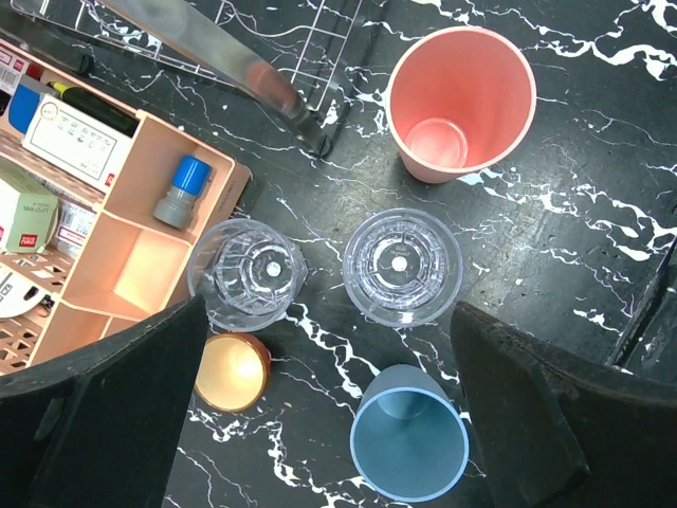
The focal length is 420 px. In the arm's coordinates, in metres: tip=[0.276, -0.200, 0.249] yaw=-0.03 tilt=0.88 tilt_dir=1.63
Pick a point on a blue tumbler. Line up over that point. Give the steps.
Blue tumbler: at (409, 449)
Going straight down, the gripper lands at: (354, 281)
Gap right in the picture ≈ 0.046 m
Gap up in the picture ≈ -0.134 m
Picture right, in the arm's axes = (cos(yaw), sin(yaw)) = (cos(-0.03), sin(-0.03)) = (1.000, -0.030)
Picture up, in the arm's axes = (-sin(yaw), cos(yaw)) = (0.030, 1.000)
Move = gap right × picture right + gap up × picture up = 0.046 × (1.000, -0.030) + (-0.134) × (0.030, 1.000) = (0.042, -0.135) m
Target = tip + move = (0.276, -0.200) + (0.042, -0.135) = (0.318, -0.335) m
Length of the move = √(0.042² + (-0.135)²) = 0.141 m
Lined up to begin with (within 0.02 m)? 0.141 ≥ 0.02, so no
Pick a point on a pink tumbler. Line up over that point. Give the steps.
Pink tumbler: at (461, 87)
Going straight down, the gripper lands at: (354, 281)
Gap right in the picture ≈ 0.081 m
Gap up in the picture ≈ 0.144 m
Picture right, in the arm's axes = (cos(yaw), sin(yaw)) = (cos(-0.03), sin(-0.03)) = (1.000, -0.030)
Picture up, in the arm's axes = (-sin(yaw), cos(yaw)) = (0.030, 1.000)
Move = gap right × picture right + gap up × picture up = 0.081 × (1.000, -0.030) + 0.144 × (0.030, 1.000) = (0.085, 0.142) m
Target = tip + move = (0.276, -0.200) + (0.085, 0.142) = (0.361, -0.058) m
Length of the move = √(0.085² + 0.142²) = 0.165 m
Lined up to begin with (within 0.02 m)? 0.165 ≥ 0.02, so no
